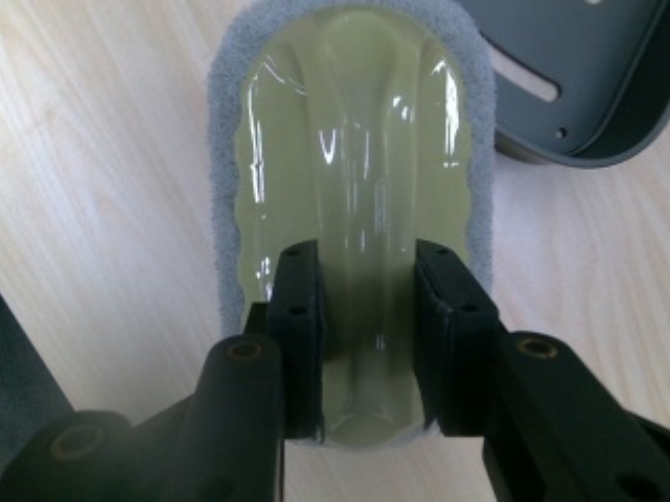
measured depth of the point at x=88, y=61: 20 cm
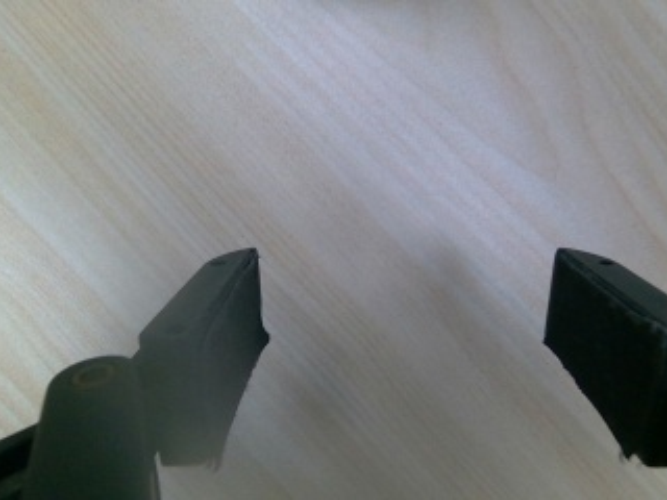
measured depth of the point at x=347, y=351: 14 cm
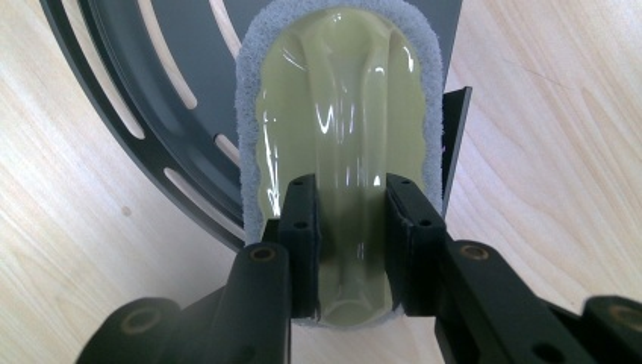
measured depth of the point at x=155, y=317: 6 cm
